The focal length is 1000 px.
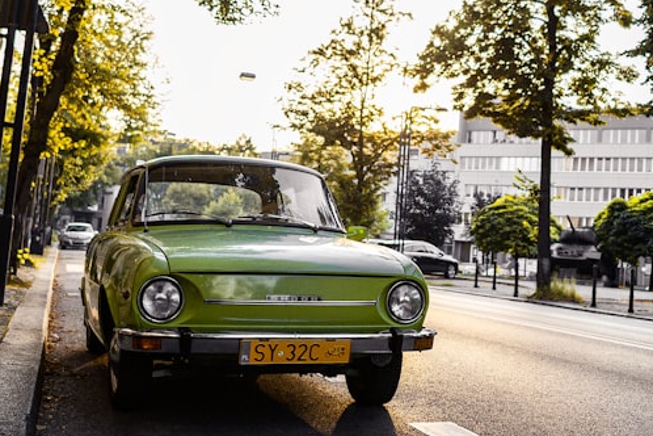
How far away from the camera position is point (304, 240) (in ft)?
21.7

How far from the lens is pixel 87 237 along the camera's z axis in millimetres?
60216

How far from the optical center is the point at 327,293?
18.6ft

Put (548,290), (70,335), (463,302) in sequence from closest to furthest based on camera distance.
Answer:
(70,335) < (463,302) < (548,290)

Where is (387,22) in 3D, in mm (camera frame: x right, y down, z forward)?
(2807, -8939, 45422)

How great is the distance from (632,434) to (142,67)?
1142 inches

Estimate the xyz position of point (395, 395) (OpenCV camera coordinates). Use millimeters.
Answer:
(488, 1244, 7033)

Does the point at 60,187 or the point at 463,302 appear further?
the point at 60,187

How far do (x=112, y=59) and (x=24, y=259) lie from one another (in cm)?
603

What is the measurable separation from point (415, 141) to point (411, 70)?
588 inches

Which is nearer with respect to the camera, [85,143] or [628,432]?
[628,432]

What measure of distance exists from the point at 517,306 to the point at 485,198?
2126 inches

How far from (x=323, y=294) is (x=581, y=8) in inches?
949

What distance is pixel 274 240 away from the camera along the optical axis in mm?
6434

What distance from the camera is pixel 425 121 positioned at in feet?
147

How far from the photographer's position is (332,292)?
18.7 feet

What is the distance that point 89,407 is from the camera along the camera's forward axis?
6.32 m

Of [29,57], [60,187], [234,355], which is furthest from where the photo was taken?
[60,187]

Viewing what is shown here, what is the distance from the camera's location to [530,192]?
57.3 m

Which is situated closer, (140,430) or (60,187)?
(140,430)

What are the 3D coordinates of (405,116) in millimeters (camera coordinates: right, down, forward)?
(3596, -4594, 44805)

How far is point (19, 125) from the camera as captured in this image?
514 inches

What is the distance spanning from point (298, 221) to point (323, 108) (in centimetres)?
3881
